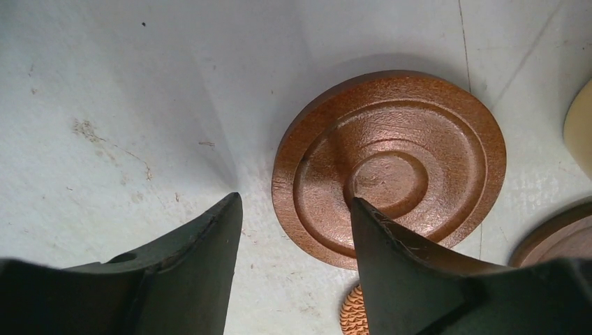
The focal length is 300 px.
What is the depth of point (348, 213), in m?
0.15
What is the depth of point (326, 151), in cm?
13.5
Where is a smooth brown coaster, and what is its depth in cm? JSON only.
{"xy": [393, 141], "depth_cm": 13.3}
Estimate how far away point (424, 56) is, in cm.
12.2
